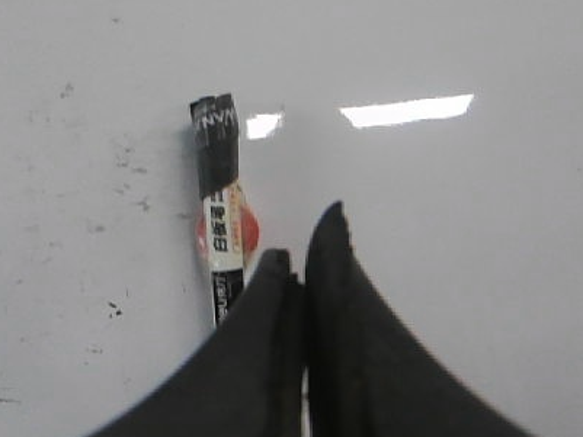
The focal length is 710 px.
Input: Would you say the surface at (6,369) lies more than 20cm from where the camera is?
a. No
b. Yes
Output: b. Yes
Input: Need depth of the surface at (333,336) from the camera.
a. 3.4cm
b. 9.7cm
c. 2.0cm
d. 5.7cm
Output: b. 9.7cm
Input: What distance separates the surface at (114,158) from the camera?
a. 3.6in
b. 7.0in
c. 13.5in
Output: c. 13.5in
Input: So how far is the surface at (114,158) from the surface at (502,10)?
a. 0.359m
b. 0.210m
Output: b. 0.210m
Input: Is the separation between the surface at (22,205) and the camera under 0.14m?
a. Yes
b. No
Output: b. No
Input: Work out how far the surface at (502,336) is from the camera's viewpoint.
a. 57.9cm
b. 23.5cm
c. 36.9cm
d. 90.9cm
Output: c. 36.9cm
